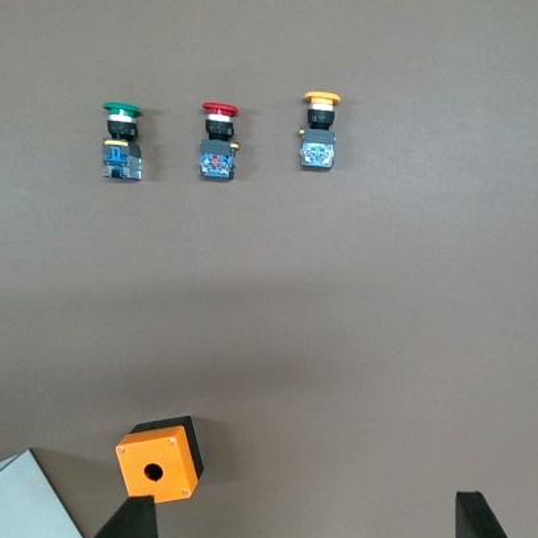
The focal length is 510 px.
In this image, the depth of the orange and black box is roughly fifty-eight centimetres.
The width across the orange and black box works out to nine centimetres.
